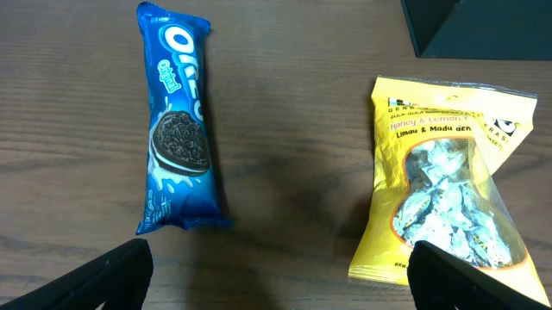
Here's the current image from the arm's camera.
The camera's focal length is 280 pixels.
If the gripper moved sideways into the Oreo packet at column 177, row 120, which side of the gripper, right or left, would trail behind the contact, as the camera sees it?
Right.
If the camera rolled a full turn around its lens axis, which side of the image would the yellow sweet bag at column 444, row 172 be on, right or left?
Right.
